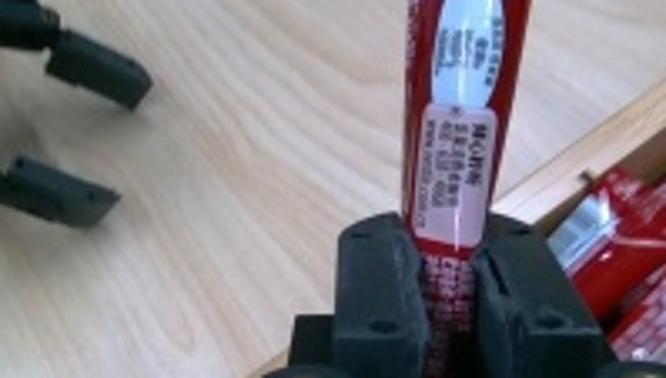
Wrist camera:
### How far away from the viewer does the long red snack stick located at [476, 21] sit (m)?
0.086m.

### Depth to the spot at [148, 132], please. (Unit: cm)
32.1cm.

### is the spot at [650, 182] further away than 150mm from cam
Yep.

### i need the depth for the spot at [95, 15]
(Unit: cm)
37.6cm.

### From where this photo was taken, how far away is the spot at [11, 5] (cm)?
29.1cm.

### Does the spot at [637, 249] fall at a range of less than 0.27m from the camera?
Yep.

